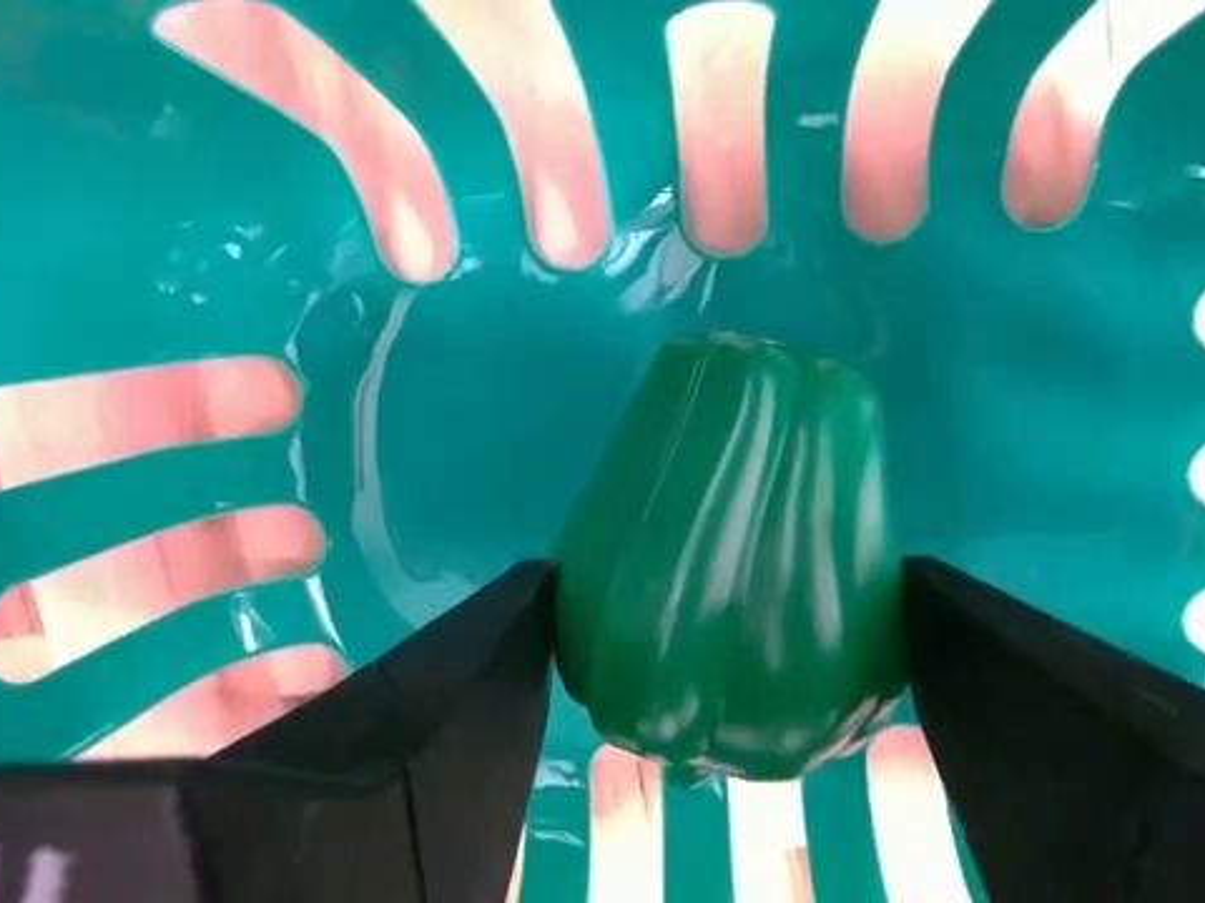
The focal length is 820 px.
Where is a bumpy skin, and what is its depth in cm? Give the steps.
Position in the image: (726, 553)
Opposite edges: (730, 337), (730, 773)
Apparent size = 773 - 337 = 436 px
Physical size: about 5.2 cm
Distance = focal length * physical size / apparent size = 820 * 5.2 / 436 = 9.8 cm
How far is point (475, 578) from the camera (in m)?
0.152
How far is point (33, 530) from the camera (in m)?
0.111
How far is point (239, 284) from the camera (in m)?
0.132
